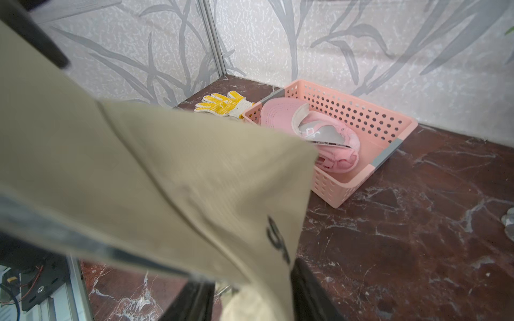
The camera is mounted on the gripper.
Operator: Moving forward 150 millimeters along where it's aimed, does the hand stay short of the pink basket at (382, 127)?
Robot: yes
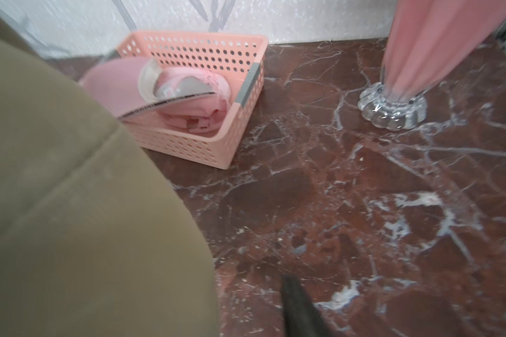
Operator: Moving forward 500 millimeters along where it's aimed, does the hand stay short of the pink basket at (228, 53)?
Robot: no
